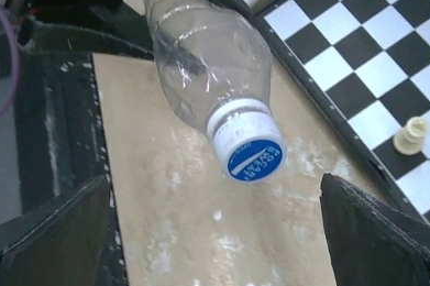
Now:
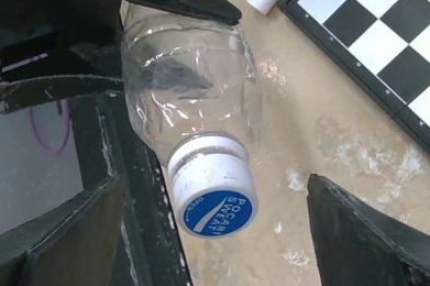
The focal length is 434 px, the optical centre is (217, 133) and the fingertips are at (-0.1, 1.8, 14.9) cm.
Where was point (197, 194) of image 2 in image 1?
[248, 140]
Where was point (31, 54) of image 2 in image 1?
[58, 3]
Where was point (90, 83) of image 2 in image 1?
[108, 42]
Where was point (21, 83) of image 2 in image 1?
[53, 26]
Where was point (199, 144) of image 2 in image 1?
[240, 104]
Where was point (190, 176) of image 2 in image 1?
[241, 125]
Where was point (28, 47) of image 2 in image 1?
out of view
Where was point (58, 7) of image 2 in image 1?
out of view
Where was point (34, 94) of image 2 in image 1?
[57, 40]
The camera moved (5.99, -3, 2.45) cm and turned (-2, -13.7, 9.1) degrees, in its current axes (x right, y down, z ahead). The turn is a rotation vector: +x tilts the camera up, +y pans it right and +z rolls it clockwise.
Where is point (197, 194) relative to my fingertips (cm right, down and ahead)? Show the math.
Same point in image 1: (248, 140)
Lens distortion: small
With the camera's turn undone = (248, 140) rotated by (2, 13.7, -9.1) degrees = (355, 111)
Disparity in x = 355 − 197 = 158 px
Pixels from centre = 355 − 217 = 138 px
Depth = (focal length × move right − pixels from centre × move ahead) ÷ disparity = (434 × 5.99 − 138 × 2.45) ÷ 158 = (2599.66 − 338.1) ÷ 158 = 2261.56 ÷ 158 = 14.3 cm
Right of the camera = (x − centre x) × depth ÷ focal length = (197 − 217) × 14.3 ÷ 434 = -0.7 cm
Down from the camera = (y − centre y) × depth ÷ focal length = (194 − 133) × 14.3 ÷ 434 = 2.0 cm
Offset = (right, down, depth) − fingertips = (-0.7, 2.0, 14.3) − (-0.1, 1.8, 14.9) = (-0.6, 0.2, -0.6) cm
Would closing now pinch that exact spot? yes
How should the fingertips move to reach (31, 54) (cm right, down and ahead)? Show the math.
Same point in image 1: (58, 3)
Lens distortion: small
With the camera's turn undone = (58, 3) rotated by (2, 13.7, -9.1) degrees = (148, 12)
Disparity in x = 148 − 31 = 117 px
Pixels from centre = 148 − 217 = -69 px
Depth = (focal length × move right − pixels from centre × move ahead) ÷ disparity = (434 × 5.99 − (-69) × 2.45) ÷ 117 = (2599.66 − (-169.05)) ÷ 117 = 2768.71 ÷ 117 = 23.7 cm
Right of the camera = (x − centre x) × depth ÷ focal length = (31 − 217) × 23.7 ÷ 434 = -10.2 cm
Down from the camera = (y − centre y) × depth ÷ focal length = (54 − 133) × 23.7 ÷ 434 = -4.3 cm
Offset = (right, down, depth) − fingertips = (-10.2, -4.3, 23.7) − (-0.1, 1.8, 14.9) = (-10.1, -6.1, 8.8) cm
Would closing now pinch that exact spot? no
